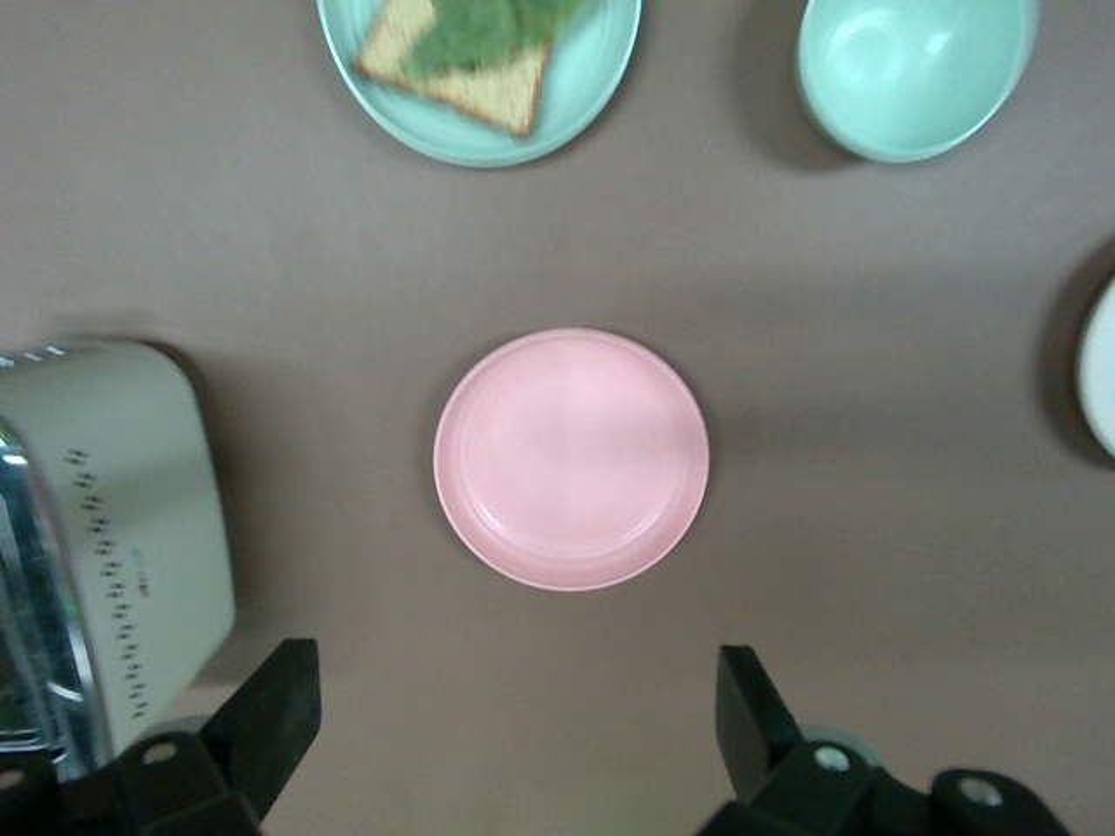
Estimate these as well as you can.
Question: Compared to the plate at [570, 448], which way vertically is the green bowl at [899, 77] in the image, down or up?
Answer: Up

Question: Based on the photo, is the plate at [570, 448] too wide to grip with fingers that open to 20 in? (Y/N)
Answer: N

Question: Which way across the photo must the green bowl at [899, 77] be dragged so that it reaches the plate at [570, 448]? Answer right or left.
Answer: Left

